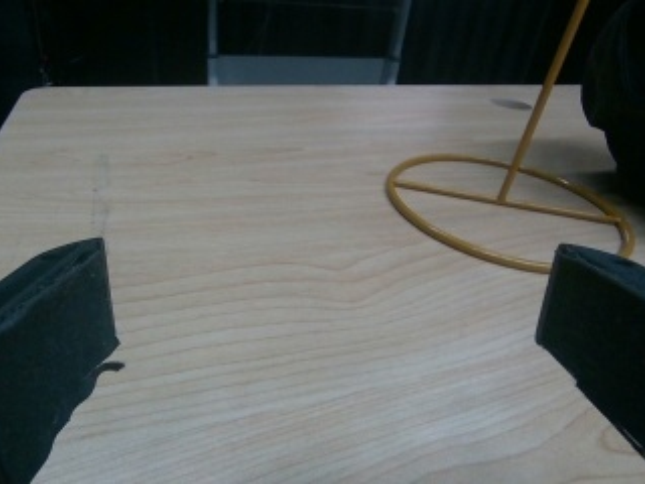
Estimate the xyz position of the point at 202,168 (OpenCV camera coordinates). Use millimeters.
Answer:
(-89, -54, 318)

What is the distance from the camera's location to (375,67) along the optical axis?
189.5 centimetres

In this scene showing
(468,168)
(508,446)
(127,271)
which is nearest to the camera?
(508,446)

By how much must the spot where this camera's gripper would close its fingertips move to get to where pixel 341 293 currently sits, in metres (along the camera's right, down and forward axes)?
(0.009, 0.018, 0.103)

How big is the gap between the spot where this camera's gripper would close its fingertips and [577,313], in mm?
56

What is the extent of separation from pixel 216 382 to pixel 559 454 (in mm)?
124

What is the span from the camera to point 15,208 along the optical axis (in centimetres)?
24.5

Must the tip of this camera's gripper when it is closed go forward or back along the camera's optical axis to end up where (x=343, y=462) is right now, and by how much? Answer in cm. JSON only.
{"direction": "forward", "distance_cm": 3.1}

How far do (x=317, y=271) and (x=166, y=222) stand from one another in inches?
3.75

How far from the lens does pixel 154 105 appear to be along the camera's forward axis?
0.428m

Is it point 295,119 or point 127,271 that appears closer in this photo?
point 127,271

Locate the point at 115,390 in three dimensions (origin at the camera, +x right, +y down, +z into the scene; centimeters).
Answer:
(-7.6, 5.5, 15.4)

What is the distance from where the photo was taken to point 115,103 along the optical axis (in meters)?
0.420

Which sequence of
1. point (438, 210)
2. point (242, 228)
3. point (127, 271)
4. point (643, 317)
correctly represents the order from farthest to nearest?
1. point (438, 210)
2. point (242, 228)
3. point (127, 271)
4. point (643, 317)

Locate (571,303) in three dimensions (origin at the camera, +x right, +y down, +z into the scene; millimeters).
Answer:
(47, 12, 88)

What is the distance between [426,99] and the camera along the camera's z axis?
1.802ft

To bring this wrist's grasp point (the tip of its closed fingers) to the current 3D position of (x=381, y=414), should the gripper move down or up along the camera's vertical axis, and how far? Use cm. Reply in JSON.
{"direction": "down", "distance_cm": 5.6}

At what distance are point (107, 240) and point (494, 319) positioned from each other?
0.203 meters

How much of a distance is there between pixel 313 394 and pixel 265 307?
1.99 inches

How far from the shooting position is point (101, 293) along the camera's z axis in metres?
0.078

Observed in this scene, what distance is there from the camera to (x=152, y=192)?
27.9 cm

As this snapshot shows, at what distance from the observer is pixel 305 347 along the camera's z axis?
18.5 centimetres

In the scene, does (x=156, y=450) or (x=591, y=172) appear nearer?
(x=156, y=450)

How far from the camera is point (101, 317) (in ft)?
0.256

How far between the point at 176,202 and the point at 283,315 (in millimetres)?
121

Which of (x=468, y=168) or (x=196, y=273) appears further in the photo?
(x=468, y=168)

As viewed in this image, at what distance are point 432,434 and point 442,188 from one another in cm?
20.3
